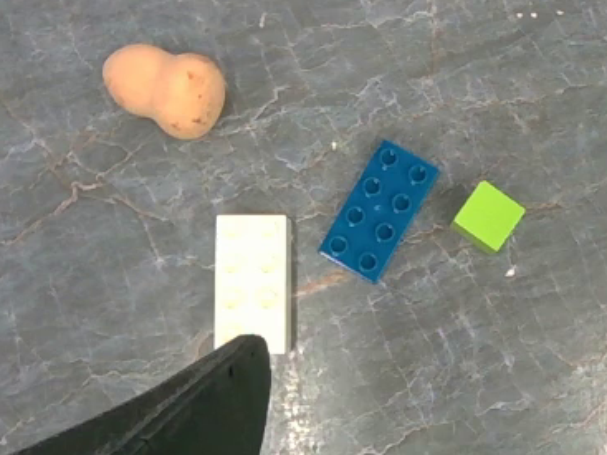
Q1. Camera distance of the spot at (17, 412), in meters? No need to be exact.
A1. 0.36

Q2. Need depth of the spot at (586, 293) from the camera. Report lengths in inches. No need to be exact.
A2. 13

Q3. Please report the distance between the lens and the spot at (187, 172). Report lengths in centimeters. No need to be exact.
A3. 37

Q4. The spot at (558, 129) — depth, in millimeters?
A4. 344

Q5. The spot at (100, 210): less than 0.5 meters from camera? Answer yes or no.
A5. Yes.

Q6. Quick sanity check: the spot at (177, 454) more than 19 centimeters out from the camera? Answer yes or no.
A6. No.

